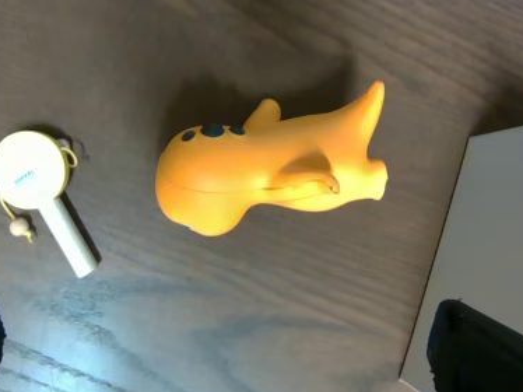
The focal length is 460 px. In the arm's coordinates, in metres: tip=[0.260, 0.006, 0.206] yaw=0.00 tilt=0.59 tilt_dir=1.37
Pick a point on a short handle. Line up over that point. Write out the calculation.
Short handle: pixel (69, 240)
Going straight down, the gripper lands at: (164, 249)
Error right in the picture ≈ -0.062 m
Error up in the picture ≈ 0.006 m
Picture right, in the arm's axes = (cos(yaw), sin(yaw)) = (cos(0.00), sin(0.00)) = (1.000, 0.000)
Picture up, in the arm's axes = (-sin(yaw), cos(yaw)) = (0.000, 1.000)
Move = error right · picture right + error up · picture up = -0.062 · (1.000, 0.000) + 0.006 · (0.000, 1.000) = (-0.062, 0.006) m
New position = tip + move = (0.260, 0.006) + (-0.062, 0.006) = (0.198, 0.012) m
Length of the move = √((-0.062)² + 0.006²) = 0.062 m
Already lined up (within 0.02 m)? 0.062 ≥ 0.02, so no
